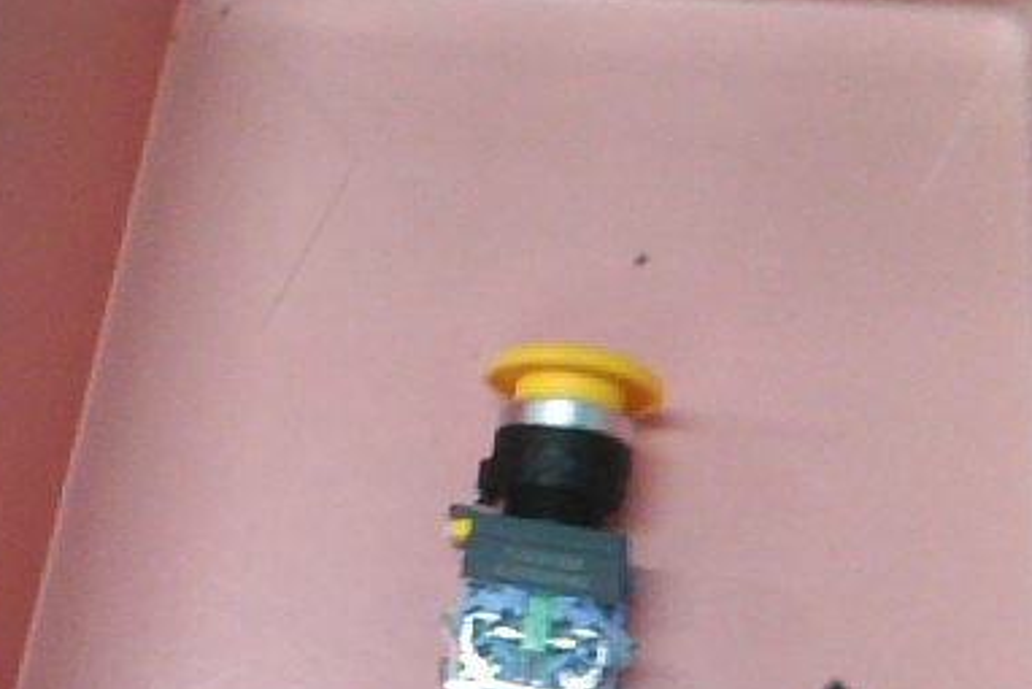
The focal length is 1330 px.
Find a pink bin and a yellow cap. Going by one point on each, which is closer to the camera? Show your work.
Pink bin: at (255, 144), depth ≈ 35.5 cm
Yellow cap: at (544, 371), depth ≈ 28.6 cm
Comparison: 28.6 < 35.5
Closer: yellow cap
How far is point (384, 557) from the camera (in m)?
0.310
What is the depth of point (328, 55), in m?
0.361
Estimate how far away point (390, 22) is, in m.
0.357
